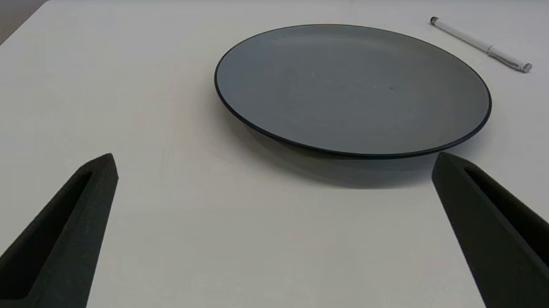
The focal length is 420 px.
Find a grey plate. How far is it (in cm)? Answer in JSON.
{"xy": [351, 91], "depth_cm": 37.2}
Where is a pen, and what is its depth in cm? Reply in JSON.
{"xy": [522, 66], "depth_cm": 41.3}
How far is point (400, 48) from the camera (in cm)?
41.4
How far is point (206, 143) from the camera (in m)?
0.327
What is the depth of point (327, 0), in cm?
57.2
